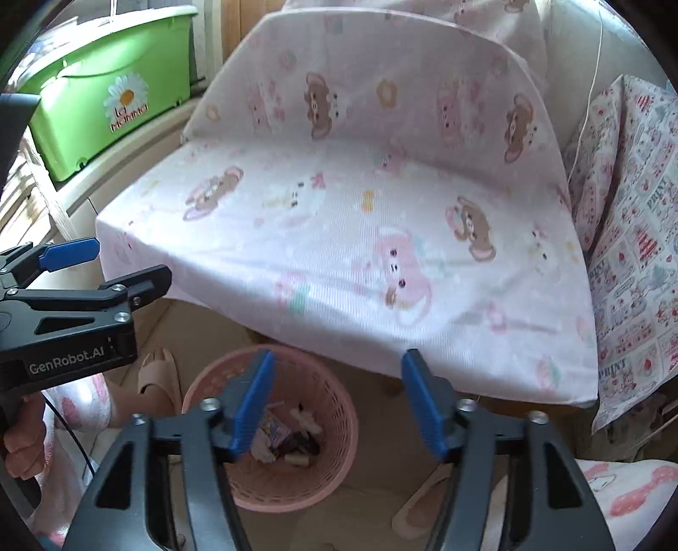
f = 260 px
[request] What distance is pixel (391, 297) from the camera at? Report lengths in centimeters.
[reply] 17.3 centimeters
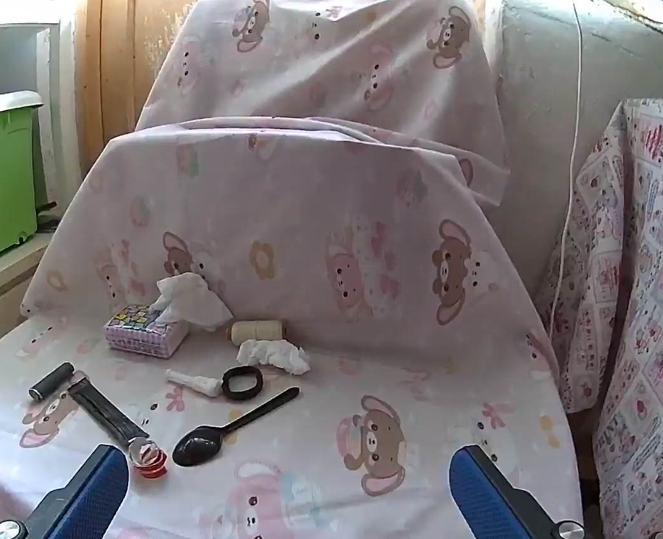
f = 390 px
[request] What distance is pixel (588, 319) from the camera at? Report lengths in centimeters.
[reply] 35.5 centimeters
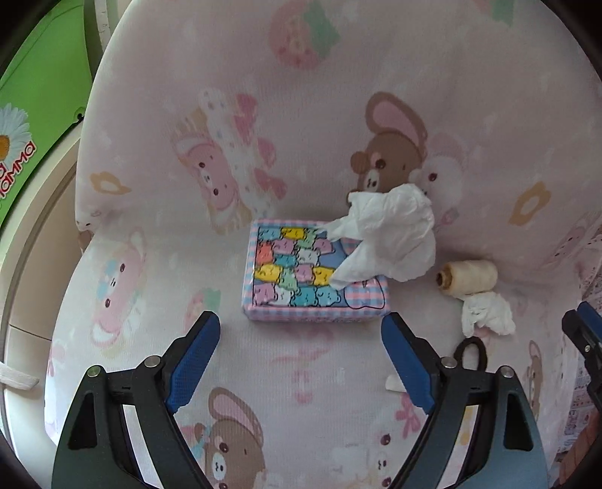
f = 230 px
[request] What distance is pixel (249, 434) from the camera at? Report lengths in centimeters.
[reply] 9.3 centimeters
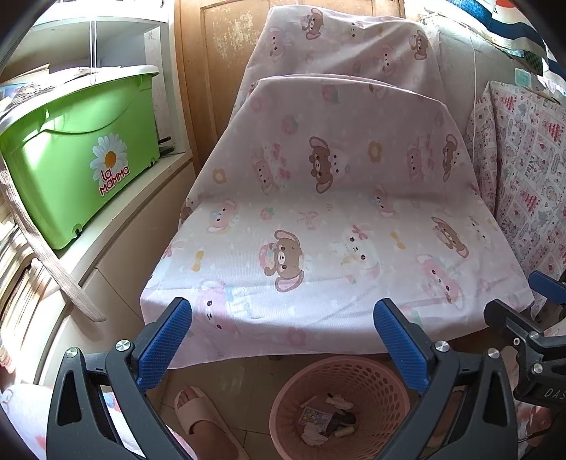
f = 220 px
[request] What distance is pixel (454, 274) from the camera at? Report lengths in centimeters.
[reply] 21.4 centimeters
